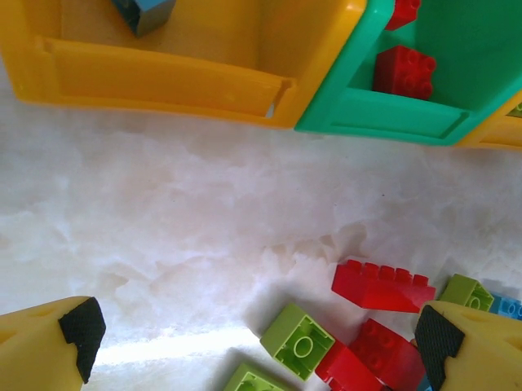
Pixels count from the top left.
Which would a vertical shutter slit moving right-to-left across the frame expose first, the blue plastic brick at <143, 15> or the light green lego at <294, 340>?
the light green lego
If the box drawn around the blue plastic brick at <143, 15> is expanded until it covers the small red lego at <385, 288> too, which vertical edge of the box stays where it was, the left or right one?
left
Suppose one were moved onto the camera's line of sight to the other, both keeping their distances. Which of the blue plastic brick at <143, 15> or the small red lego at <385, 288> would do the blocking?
the blue plastic brick
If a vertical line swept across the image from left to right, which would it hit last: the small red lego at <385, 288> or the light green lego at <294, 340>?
the small red lego
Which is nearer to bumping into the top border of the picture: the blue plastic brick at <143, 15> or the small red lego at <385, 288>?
the blue plastic brick
